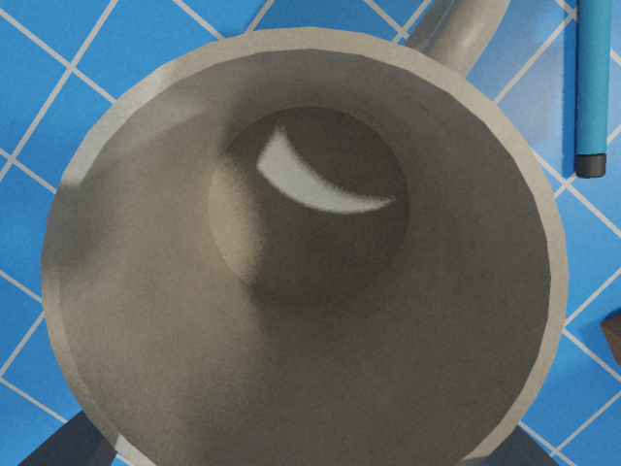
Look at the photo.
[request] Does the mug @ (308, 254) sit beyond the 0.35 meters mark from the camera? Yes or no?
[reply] no
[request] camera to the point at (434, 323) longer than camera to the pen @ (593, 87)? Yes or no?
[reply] no
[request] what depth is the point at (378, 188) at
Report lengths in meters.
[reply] 0.168 meters
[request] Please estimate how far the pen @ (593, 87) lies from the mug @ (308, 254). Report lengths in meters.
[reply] 0.127 meters
